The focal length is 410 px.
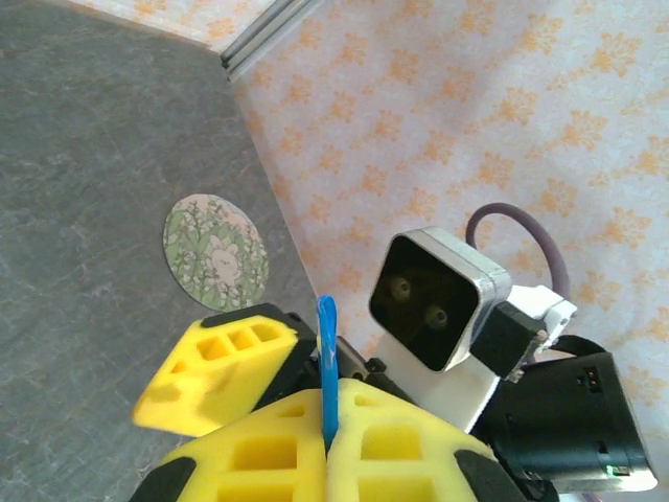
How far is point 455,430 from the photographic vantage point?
69 millimetres

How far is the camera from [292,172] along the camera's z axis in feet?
2.63

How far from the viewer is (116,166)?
0.51 meters

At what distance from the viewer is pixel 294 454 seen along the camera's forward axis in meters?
0.07

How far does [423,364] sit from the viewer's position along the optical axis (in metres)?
0.15

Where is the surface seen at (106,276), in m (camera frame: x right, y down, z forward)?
(-0.247, 0.027, 0.453)

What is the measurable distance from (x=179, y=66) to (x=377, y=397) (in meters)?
0.71

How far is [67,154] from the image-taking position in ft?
1.53

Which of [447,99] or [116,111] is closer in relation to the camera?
[116,111]

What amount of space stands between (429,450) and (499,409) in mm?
160

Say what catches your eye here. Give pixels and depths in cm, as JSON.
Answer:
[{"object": "round flowered mat", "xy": [214, 252], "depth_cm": 58.3}]

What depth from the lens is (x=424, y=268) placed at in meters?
0.15

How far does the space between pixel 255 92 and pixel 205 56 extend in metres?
0.12

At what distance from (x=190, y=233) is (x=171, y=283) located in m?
0.08

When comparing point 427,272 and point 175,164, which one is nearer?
point 427,272

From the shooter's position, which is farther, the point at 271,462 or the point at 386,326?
the point at 386,326

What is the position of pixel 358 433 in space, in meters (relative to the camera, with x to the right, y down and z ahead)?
(0.005, 0.031, 0.069)

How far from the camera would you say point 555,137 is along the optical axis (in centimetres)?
56.5
